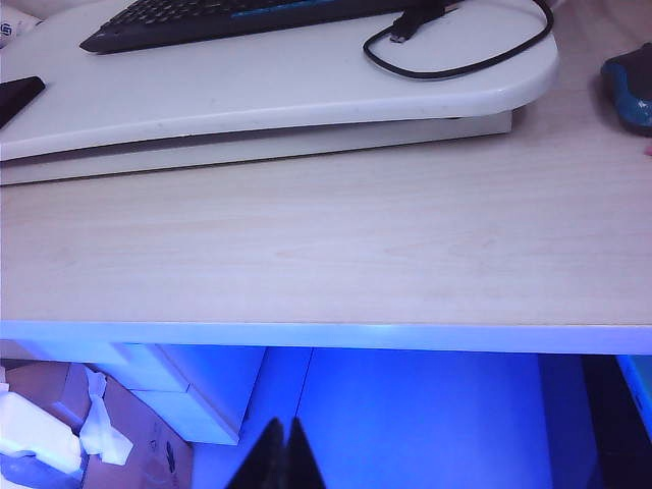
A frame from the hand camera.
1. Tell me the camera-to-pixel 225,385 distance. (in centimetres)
About 95.1cm from the camera.
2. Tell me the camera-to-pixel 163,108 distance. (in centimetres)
About 38.8cm from the camera.
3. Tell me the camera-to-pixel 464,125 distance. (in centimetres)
About 33.3cm from the camera.
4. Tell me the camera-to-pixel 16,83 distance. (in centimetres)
About 50.2cm from the camera.
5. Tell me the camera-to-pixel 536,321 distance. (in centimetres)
About 23.4cm from the camera.
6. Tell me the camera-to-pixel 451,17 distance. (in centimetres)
About 37.2cm from the camera.
